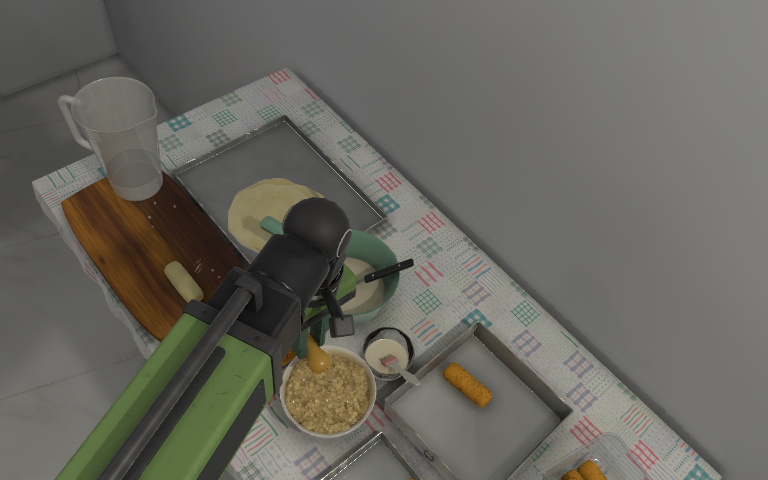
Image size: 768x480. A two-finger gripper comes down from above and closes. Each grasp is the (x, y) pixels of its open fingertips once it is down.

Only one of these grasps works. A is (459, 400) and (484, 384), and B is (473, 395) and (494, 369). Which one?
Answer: A

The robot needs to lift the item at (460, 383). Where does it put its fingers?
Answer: [[456, 403], [481, 378]]

